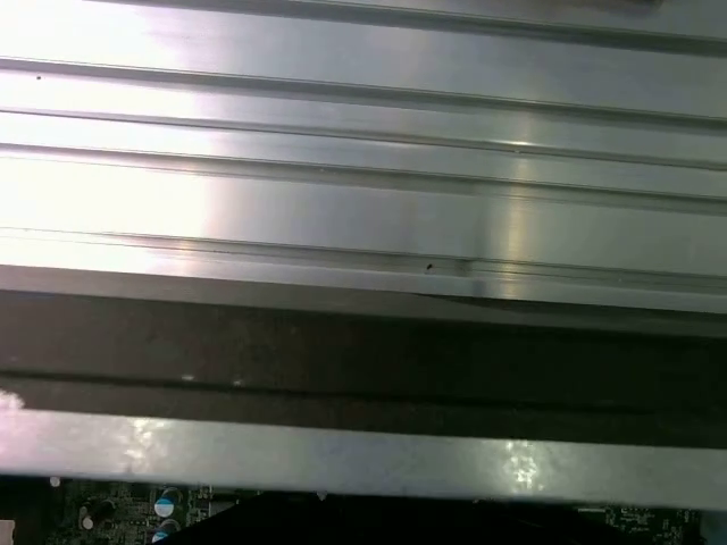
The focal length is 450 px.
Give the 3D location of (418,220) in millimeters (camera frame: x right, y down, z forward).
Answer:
(28, -29, 224)

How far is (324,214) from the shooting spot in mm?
223

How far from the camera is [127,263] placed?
21.9 cm

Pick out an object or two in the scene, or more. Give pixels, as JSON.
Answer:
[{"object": "case wall", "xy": [364, 353]}]

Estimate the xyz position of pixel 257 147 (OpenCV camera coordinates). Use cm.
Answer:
(-5.0, -6.3, 21.5)

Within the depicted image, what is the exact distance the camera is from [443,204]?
0.734 ft

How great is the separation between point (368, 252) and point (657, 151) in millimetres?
150

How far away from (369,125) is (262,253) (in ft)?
0.265

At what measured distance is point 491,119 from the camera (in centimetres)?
21.3

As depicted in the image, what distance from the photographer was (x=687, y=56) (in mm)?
210

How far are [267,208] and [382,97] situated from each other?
0.076 metres

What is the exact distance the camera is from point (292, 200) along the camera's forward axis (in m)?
0.221

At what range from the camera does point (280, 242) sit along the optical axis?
22.2 centimetres

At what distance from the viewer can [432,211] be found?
0.735 ft

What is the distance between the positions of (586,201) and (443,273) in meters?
0.080
